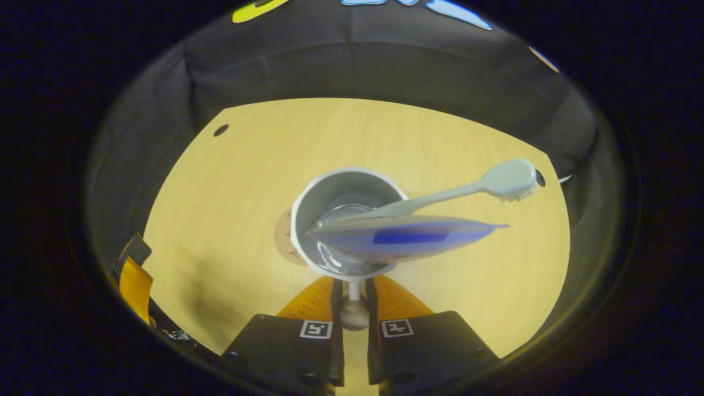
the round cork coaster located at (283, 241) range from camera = 22.1 centimeters
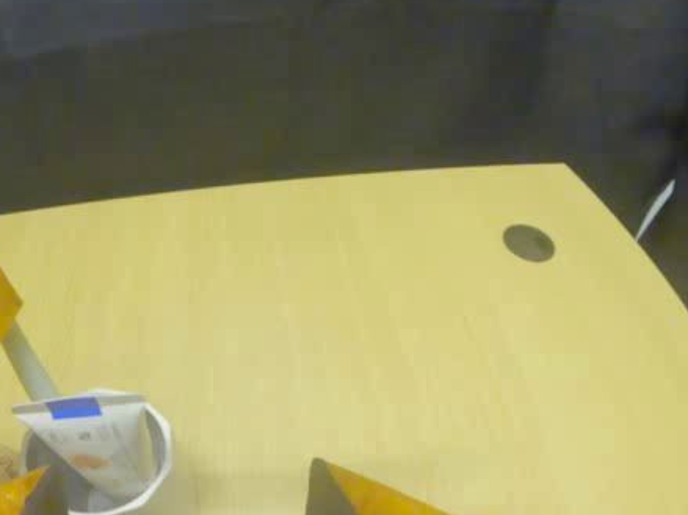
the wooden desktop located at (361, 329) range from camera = 38.2 centimeters
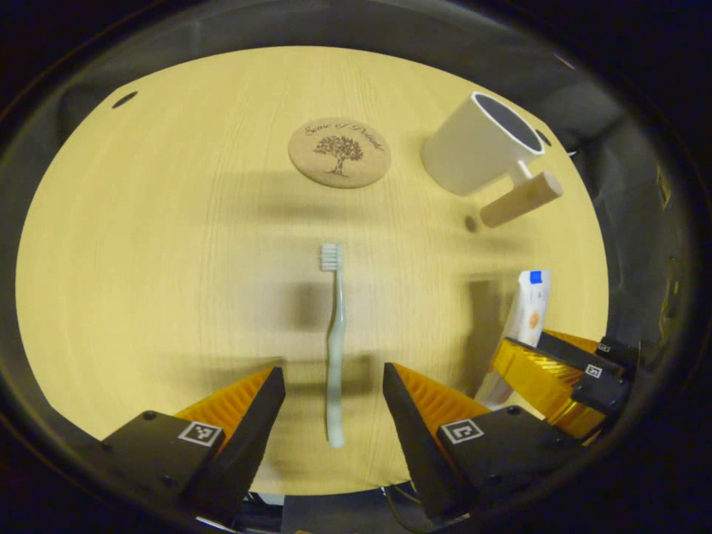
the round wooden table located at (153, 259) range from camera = 14.9 centimeters
